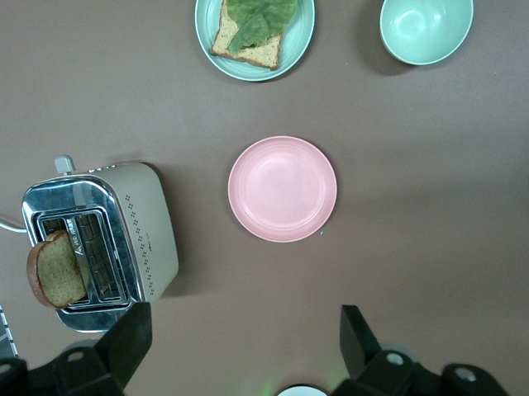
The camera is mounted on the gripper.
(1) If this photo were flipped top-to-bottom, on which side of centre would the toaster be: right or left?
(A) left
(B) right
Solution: A
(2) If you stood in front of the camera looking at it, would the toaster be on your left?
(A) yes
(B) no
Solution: B
